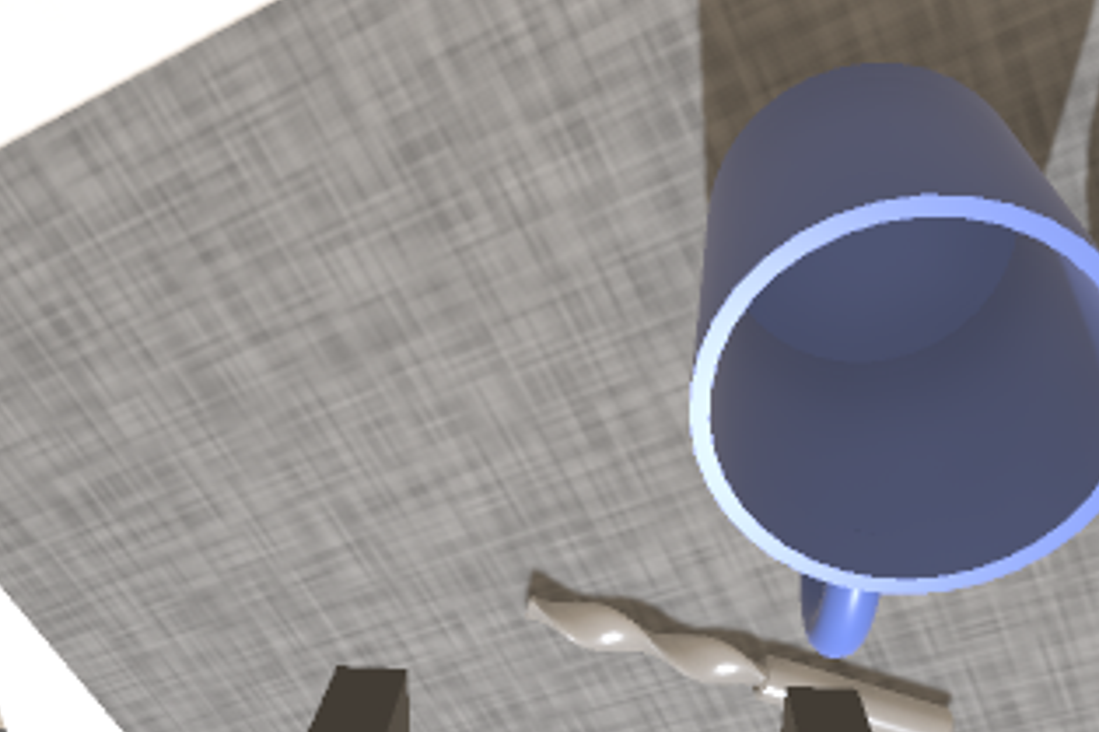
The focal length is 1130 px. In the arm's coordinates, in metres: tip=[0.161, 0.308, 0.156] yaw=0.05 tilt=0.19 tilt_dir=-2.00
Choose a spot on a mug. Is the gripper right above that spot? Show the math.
Mug: at (904, 348)
Going straight down, the gripper lands at: (684, 182)
Gap right in the picture ≈ 0.050 m
Gap up in the picture ≈ -0.033 m
Picture right, in the arm's axes = (cos(yaw), sin(yaw)) = (cos(0.05), sin(0.05)) = (0.999, 0.050)
Picture up, in the arm's axes = (-sin(yaw), cos(yaw)) = (-0.050, 0.999)
Move = gap right · picture right + gap up · picture up = 0.050 · (0.999, 0.050) + (-0.033) · (-0.050, 0.999) = (0.052, -0.030) m
Goal = tip + move = (0.161, 0.308) + (0.052, -0.030) = (0.213, 0.278) m
Length of the move = √(0.052² + (-0.030)²) = 0.060 m
Lined up (within 0.02 m)? 0.060 ≥ 0.02, so no
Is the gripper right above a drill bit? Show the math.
Drill bit: at (740, 667)
Going straight down, the gripper lands at: (684, 182)
Gap right in the picture ≈ 0.024 m
Gap up in the picture ≈ -0.124 m
Picture right, in the arm's axes = (cos(yaw), sin(yaw)) = (cos(0.05), sin(0.05)) = (0.999, 0.050)
Picture up, in the arm's axes = (-sin(yaw), cos(yaw)) = (-0.050, 0.999)
Move = gap right · picture right + gap up · picture up = 0.024 · (0.999, 0.050) + (-0.124) · (-0.050, 0.999) = (0.030, -0.123) m
Goal = tip + move = (0.161, 0.308) + (0.030, -0.123) = (0.191, 0.185) m
Length of the move = √(0.030² + (-0.123)²) = 0.127 m
Lined up (within 0.02 m)? 0.127 ≥ 0.02, so no
